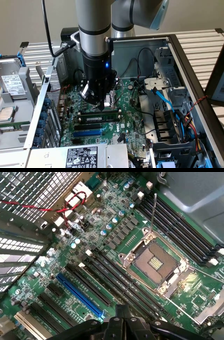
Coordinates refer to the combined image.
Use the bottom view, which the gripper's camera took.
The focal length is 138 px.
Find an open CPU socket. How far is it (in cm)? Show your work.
Position in the image: (153, 260)
Edges: (139, 281), (170, 245)
Apparent size = √((170 - 139)² + (281 - 245)²) = 48 px
True size ≈ 7.5 cm
Distance from the camera = focal length · true size / apparent size = 138 · 7.5 / 48 = 21.6 cm
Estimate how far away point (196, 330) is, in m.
0.216
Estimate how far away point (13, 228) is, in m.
0.142
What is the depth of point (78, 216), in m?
0.219
